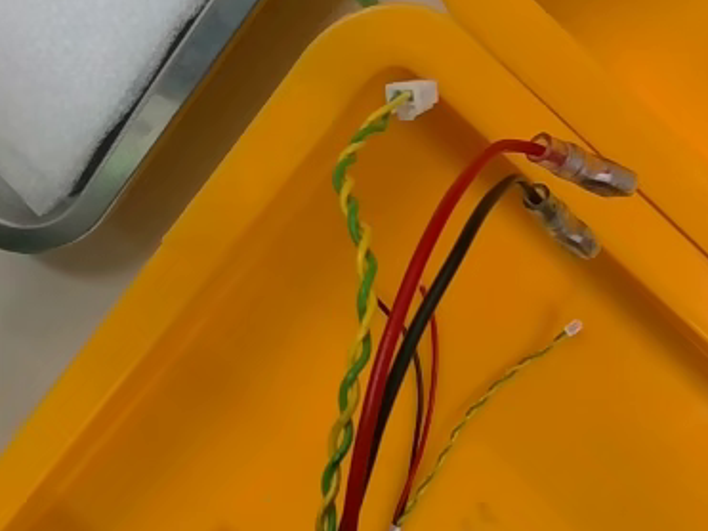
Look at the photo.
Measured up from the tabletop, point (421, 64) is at 6.8 cm.
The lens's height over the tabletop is 26.1 cm.
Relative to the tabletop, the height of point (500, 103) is 6.8 cm.
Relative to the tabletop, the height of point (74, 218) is 3.3 cm.
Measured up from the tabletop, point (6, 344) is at 0.0 cm.
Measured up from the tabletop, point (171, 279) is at 6.8 cm.
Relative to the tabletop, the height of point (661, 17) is 0.0 cm.
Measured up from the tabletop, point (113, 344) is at 6.8 cm.
